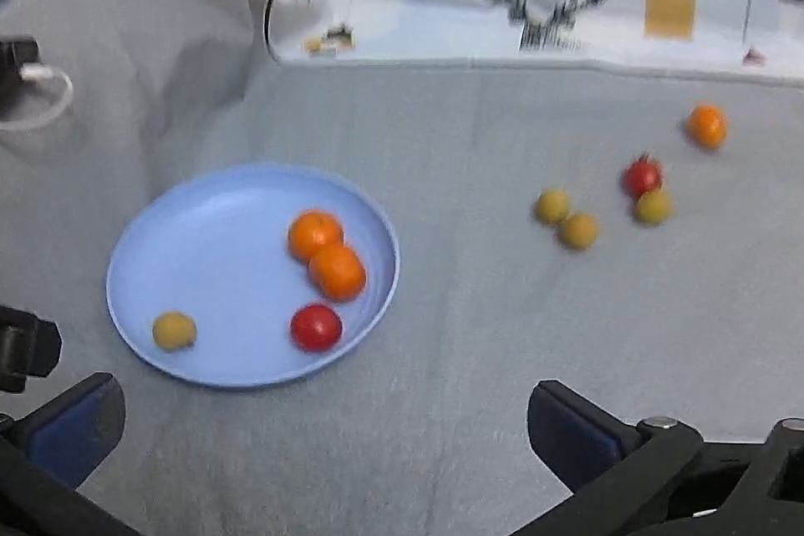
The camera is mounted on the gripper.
- Should a rope on the green fruit at (175, 331) be pulled leftwards to centre it in the frame?
- no
- In a top-bottom mirrored copy of this photo, which side shows the blue plate at (200, 243), left or right?
- left
- If you were aiming the camera, would you swing it right or left to put the green fruit at (175, 331) dead centre?
- left
- At the same distance, could all of the red tomato at (314, 327) be captured in a frame sized to just contain the blue plate at (200, 243)?
- yes
- Starting at the middle of the photo, does the path to the blue plate at (200, 243) head towards or away from the left border?
- towards
- If a sorter got both items wrong, which would it have put in the 'small' bin: the red tomato at (314, 327) or the blue plate at (200, 243)?
- the blue plate
